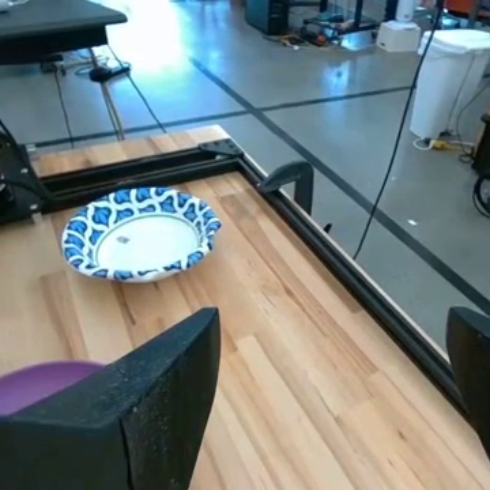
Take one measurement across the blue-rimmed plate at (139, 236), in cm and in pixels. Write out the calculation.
Actual span ≈ 17.9 cm
Edge pixels: (63, 234), (214, 234)
Span in pixels = 214 − 63 = 151 px
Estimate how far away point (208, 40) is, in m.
4.106
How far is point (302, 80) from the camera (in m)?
3.471
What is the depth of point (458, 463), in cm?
38.8
